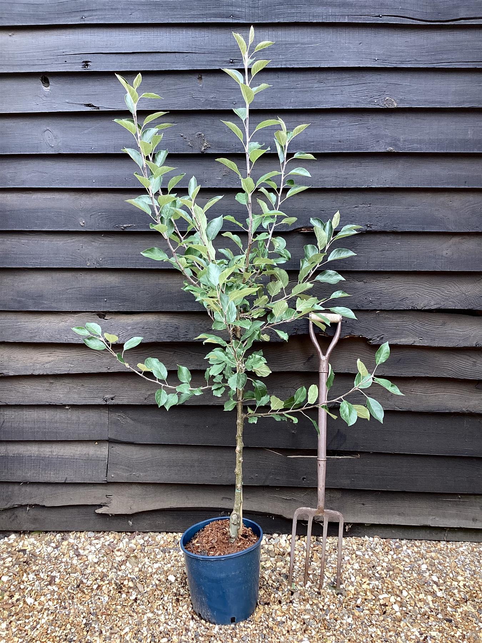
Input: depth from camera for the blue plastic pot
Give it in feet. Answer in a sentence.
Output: Along the camera's viewing axis, the blue plastic pot is 5.2 ft out.
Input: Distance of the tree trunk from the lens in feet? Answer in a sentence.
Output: Relative to the camera, the tree trunk sits at a depth of 5.5 ft.
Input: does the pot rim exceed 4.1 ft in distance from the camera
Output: yes
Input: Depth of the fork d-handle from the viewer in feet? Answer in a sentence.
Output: The distance from the camera to the fork d-handle is 5.7 ft.
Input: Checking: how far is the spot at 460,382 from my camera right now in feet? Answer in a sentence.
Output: The spot at 460,382 is at a depth of 6.4 ft.
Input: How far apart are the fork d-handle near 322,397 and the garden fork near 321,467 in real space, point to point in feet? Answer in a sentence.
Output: Measured point to point, the fork d-handle near 322,397 and the garden fork near 321,467 are 0.9 ft apart.
